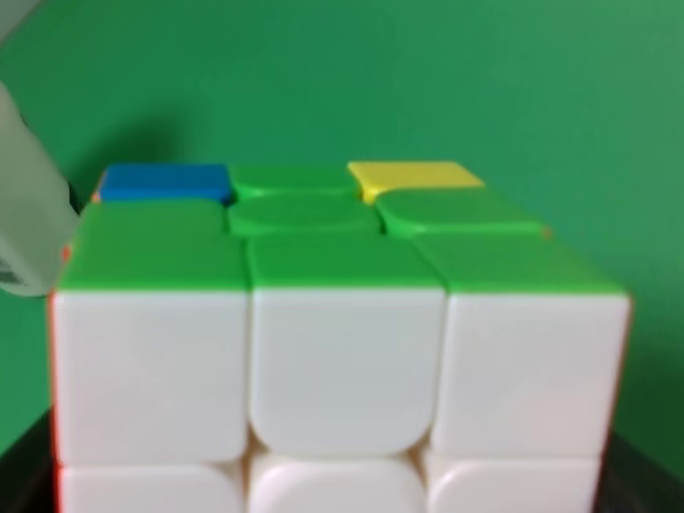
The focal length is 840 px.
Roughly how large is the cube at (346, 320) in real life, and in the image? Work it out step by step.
Physical size ≈ 2.3 cm
Opposite edges: (346, 235), (346, 456)
Size in pixels = 456 − 235 = 221 px
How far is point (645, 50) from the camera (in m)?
0.421
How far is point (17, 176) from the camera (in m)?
0.352
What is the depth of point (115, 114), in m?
0.475
